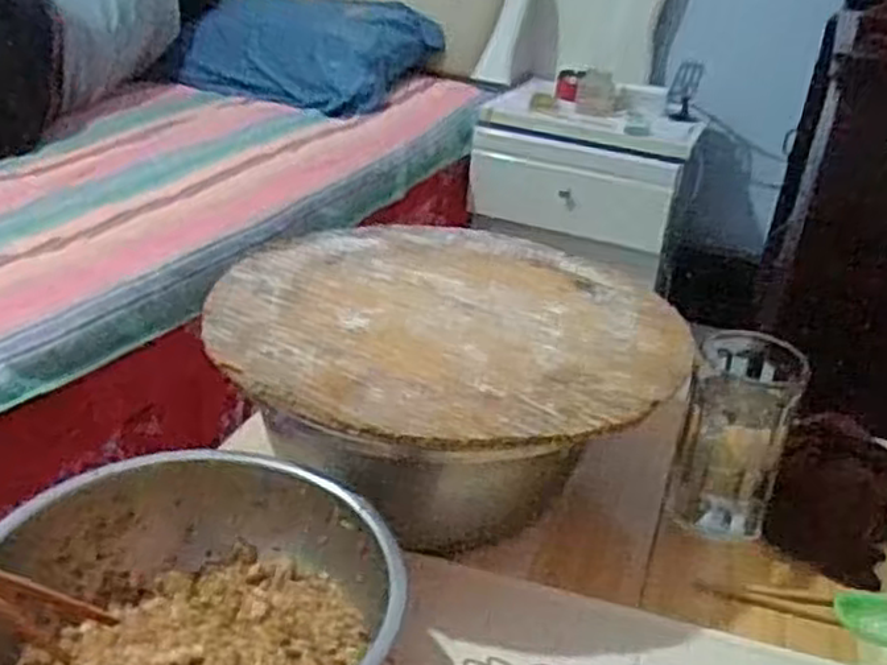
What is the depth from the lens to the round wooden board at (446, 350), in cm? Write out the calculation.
Edge pixels: (202, 335), (693, 338)
True span across the view ≈ 37.7 cm
Span in the image = √((693 − 202)² + (338 − 335)²) = 491 px
Focal length ≈ 900 px
Distance from the camera = focal length × true span / span in the image = 900 × 37.7 / 491 = 69.1 cm
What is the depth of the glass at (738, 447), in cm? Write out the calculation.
Edge pixels: (761, 332), (709, 536)
True span across the view ≈ 15.4 cm
Span in the image = √((761 − 709)² + (536 − 332)²) = 211 px
Distance from the camera = focal length × true span / span in the image = 900 × 15.4 / 211 = 65.7 cm
